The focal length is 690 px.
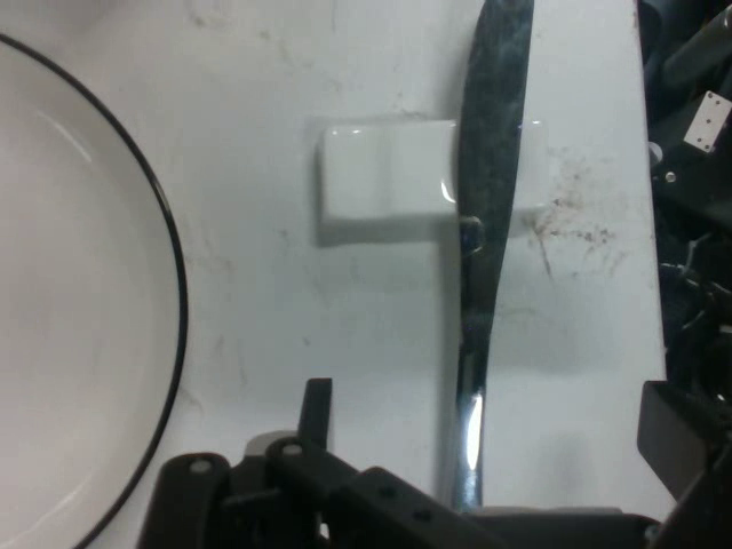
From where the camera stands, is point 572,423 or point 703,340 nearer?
point 572,423

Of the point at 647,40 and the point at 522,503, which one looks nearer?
the point at 522,503

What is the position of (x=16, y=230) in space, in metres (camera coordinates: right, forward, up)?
(-0.112, 0.223, 0.014)

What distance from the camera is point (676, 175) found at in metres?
0.514

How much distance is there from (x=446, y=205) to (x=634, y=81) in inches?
3.00

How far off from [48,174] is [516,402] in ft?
0.547

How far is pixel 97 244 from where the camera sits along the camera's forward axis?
0.223 m

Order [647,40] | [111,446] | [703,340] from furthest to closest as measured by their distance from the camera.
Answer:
[647,40], [703,340], [111,446]

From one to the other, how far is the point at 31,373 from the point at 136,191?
66 millimetres

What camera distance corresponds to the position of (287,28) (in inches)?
9.05

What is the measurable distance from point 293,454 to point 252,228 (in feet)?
0.370

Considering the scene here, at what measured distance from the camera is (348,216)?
215 millimetres

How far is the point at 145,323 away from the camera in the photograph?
221mm

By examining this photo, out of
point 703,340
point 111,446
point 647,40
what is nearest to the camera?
point 111,446

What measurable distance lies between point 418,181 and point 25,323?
132mm

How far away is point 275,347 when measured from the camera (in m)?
0.223

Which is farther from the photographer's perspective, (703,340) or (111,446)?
(703,340)

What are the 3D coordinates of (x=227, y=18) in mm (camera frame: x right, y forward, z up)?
(-46, 230, 84)

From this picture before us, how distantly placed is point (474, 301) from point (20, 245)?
5.74 inches

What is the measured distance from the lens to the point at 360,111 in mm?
228

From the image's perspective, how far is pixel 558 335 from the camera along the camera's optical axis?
0.733 ft

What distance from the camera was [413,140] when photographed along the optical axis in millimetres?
216

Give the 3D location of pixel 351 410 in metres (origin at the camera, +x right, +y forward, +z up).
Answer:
(-0.005, 0.222, -0.044)
